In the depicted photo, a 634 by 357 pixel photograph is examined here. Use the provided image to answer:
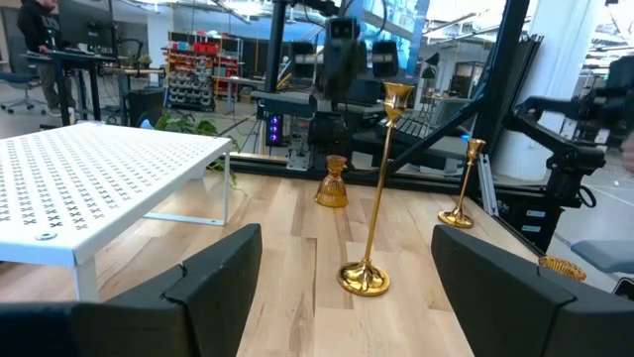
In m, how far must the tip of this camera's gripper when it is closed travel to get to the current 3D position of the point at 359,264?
0.35

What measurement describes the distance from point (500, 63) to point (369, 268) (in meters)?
0.56

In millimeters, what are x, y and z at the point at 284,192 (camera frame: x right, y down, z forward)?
(-72, 23, 663)

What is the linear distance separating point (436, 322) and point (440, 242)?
1.053 ft

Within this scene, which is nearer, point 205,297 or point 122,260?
point 205,297

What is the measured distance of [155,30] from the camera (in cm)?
331.7

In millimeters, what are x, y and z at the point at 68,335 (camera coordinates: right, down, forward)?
(-28, 17, 35)

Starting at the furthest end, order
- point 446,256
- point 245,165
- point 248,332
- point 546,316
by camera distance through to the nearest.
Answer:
point 245,165, point 248,332, point 446,256, point 546,316

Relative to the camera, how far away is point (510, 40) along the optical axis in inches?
26.54

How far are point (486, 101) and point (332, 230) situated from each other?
0.48 meters

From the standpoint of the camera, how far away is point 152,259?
1.396 ft

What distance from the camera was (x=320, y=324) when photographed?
350 millimetres

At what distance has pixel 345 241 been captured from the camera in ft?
1.71

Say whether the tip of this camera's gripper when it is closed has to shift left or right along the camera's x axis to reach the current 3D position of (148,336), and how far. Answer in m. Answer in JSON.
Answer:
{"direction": "left", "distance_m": 0.035}

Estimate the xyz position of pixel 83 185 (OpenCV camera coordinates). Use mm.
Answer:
(-208, 4, 279)

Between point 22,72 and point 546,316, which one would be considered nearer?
point 546,316

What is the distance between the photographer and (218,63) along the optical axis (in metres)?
3.20

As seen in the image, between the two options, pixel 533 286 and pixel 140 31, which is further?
pixel 140 31

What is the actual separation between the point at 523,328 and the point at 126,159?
1.276ft

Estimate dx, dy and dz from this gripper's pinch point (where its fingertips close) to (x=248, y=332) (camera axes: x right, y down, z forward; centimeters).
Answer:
(-8.4, 13.6, 22.0)

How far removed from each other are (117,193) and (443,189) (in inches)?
27.60

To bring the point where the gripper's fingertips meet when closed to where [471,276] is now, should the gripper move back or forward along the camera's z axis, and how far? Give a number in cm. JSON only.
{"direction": "back", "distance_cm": 2.6}

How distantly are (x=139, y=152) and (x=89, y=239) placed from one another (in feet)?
0.69

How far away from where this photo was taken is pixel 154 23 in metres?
3.29

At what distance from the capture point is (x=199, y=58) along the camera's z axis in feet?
10.29

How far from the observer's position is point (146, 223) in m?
0.50

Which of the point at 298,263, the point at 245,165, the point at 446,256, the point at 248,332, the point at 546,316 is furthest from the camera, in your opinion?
the point at 245,165
